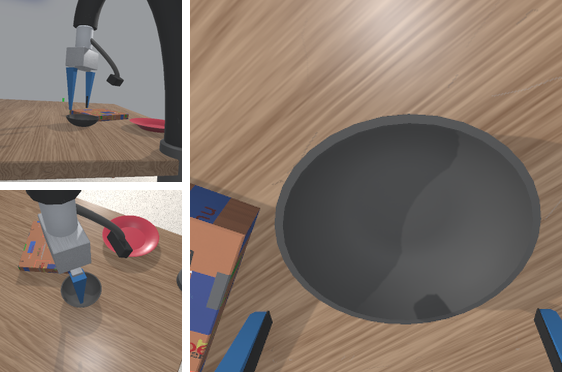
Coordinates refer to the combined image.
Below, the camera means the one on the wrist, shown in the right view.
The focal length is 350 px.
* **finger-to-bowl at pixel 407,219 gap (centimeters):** 4.5
